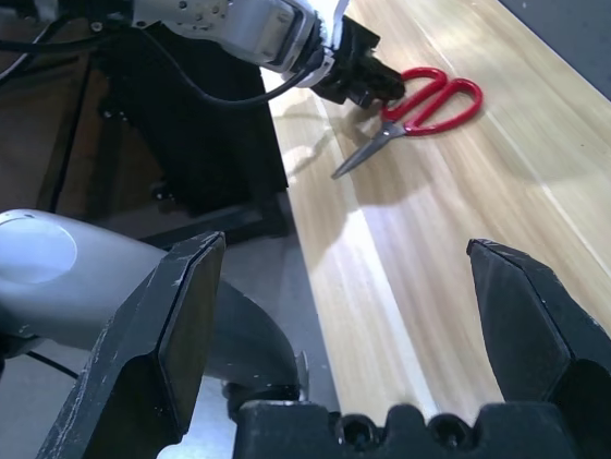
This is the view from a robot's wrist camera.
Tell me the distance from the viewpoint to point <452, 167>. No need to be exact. 35 cm
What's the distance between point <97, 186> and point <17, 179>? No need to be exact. 24 cm
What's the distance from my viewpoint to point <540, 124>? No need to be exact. 37 cm
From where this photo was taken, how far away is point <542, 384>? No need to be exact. 8 cm
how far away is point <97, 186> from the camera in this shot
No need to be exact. 127 cm
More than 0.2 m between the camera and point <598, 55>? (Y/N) Y
